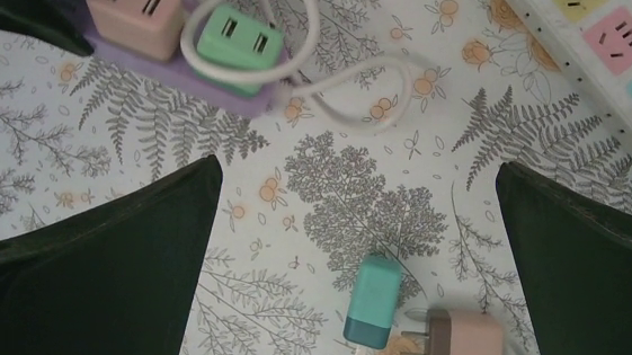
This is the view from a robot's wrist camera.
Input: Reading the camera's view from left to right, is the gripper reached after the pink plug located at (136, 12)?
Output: yes
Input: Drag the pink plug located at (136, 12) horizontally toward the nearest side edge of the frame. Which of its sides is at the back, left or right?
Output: right
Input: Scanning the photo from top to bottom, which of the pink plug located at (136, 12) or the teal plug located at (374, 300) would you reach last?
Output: the teal plug
